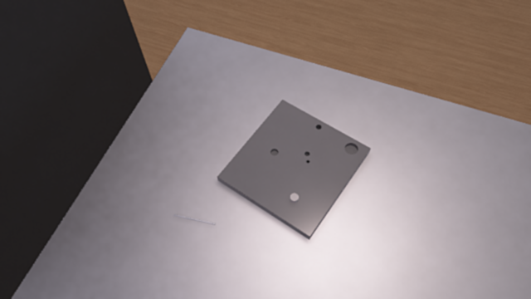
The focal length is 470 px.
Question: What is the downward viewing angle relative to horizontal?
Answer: 59°

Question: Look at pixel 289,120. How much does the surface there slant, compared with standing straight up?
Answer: 90°

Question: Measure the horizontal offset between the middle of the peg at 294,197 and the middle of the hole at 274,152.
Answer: 10.0 centimeters

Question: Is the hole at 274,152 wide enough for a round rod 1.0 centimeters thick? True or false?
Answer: True

